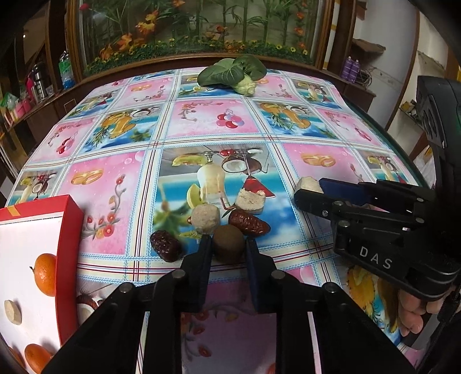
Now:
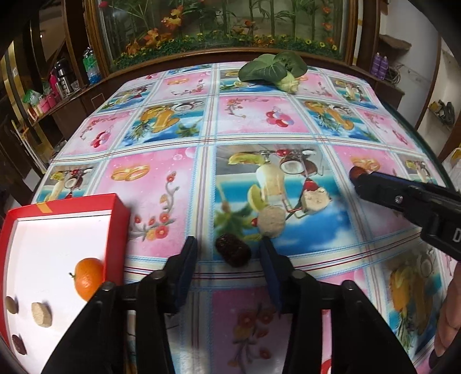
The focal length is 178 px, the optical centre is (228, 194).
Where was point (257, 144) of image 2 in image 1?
[202, 146]
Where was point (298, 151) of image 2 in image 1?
[243, 150]
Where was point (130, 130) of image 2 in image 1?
[91, 136]
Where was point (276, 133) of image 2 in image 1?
[223, 134]
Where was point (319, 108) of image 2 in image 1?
[274, 109]
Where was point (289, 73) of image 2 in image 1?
[246, 76]
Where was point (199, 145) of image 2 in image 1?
[148, 148]
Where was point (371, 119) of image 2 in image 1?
[332, 117]
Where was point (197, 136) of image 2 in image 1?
[148, 140]
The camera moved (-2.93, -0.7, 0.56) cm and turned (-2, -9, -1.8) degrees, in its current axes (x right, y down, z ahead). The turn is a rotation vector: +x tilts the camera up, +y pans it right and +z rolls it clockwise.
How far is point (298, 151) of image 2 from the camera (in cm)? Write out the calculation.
In image 1: (243, 150)
Lens distortion: too large to triangulate
Depth by eye ≈ 18.7 cm
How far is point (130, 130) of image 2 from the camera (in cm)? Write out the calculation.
In image 1: (91, 136)
Lens distortion: too large to triangulate
Depth by eye ≈ 23.9 cm
